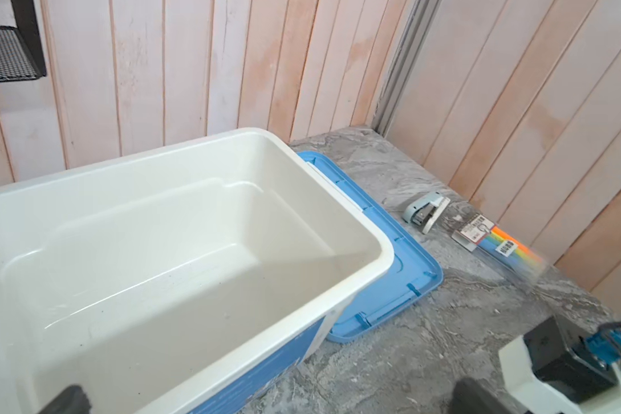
**Question:** Forward distance along the gripper's axis, fingertips to the white bin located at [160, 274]? A rough figure will do.
**Answer:** 13 in

**Question:** What lateral offset separates the white bin from the gripper's fingertips? A rough figure will do.
**Answer:** 5 in to the left

